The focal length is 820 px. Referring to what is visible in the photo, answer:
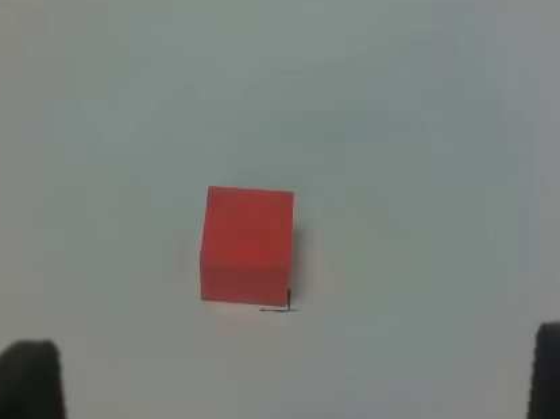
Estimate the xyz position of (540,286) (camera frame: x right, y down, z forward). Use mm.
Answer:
(127, 37, 408)

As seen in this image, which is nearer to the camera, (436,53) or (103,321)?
(103,321)

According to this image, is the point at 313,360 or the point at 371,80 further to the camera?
the point at 371,80

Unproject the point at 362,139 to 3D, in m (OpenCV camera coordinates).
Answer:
(0.045, -0.039, 0.452)

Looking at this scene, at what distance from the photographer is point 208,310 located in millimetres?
388

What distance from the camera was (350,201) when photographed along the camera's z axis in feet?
1.406

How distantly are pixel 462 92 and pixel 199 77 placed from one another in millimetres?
152

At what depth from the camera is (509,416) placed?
0.370m

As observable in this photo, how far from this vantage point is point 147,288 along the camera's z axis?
0.392 m

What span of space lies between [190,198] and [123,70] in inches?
3.83

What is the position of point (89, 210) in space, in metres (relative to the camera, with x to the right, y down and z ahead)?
(-0.096, 0.001, 0.413)

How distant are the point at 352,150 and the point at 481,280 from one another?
0.320ft

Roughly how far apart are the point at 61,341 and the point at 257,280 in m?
0.092

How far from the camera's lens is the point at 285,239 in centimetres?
37.2

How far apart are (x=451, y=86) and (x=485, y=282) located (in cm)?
12.8

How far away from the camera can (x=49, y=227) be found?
0.406 m

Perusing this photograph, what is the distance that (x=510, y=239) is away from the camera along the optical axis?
0.423m

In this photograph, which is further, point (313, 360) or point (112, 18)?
point (112, 18)

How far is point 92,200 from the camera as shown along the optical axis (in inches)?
16.42

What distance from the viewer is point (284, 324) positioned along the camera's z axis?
1.269 feet

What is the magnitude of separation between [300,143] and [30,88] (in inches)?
6.07
